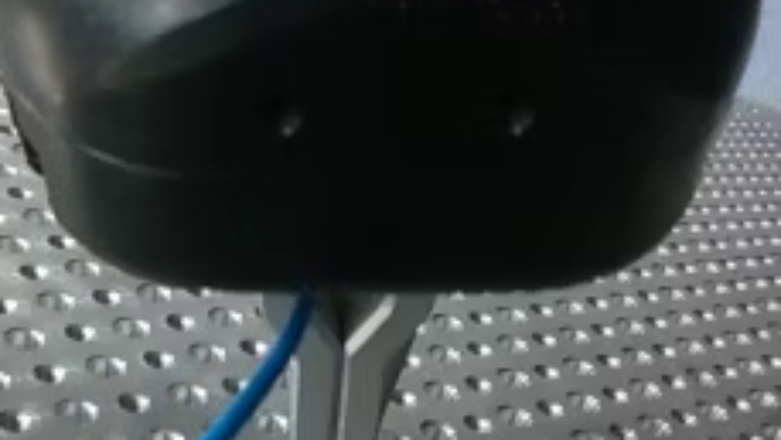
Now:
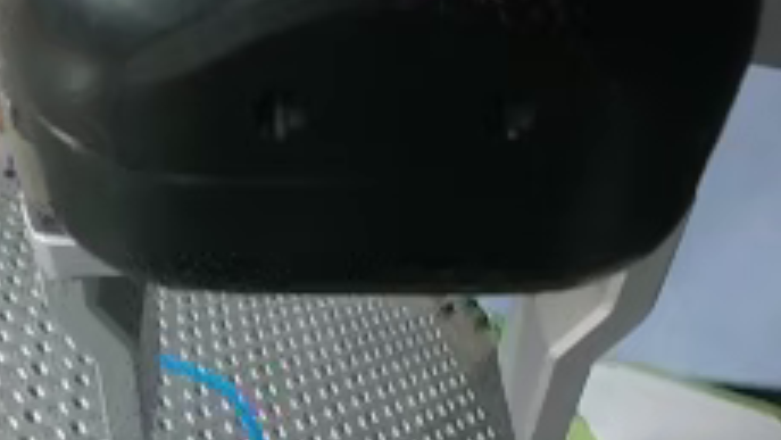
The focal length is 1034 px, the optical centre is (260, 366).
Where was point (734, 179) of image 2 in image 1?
out of view
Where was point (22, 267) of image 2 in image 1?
hidden
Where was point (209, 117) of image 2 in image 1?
on the gripper
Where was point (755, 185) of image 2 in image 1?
out of view
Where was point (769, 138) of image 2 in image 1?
out of view
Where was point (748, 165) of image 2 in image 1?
out of view
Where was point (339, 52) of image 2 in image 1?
on the gripper
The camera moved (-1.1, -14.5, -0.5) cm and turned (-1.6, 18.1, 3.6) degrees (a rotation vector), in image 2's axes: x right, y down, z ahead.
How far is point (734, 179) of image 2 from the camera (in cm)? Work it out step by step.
Match in image 1: out of view, so can't triangulate
Depth by eye ~ 104.7 cm
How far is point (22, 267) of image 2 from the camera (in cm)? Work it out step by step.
Match in image 1: hidden, so can't triangulate
Depth by eye ~ 55.7 cm
